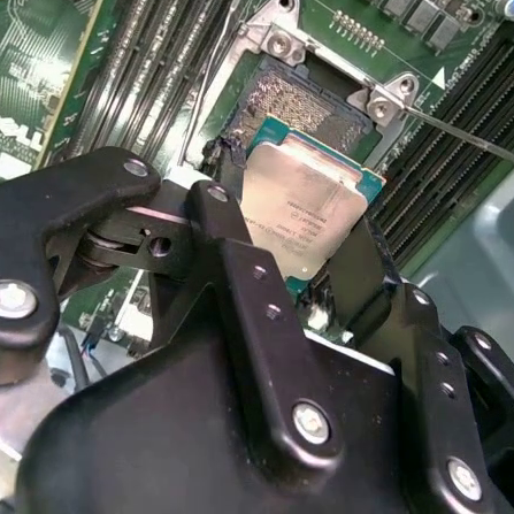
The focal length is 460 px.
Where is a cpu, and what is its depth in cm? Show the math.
Position in the image: (315, 198)
Edges: (246, 163), (344, 237)
Span in the image = √((344 - 246)² + (237 - 163)²) = 123 px
True span ≈ 4.3 cm
Distance = focal length · true span / span in the image = 460 · 4.3 / 123 = 16.1 cm
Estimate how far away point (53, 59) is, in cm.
17.3
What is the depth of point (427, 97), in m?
0.181
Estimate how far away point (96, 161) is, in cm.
10.2
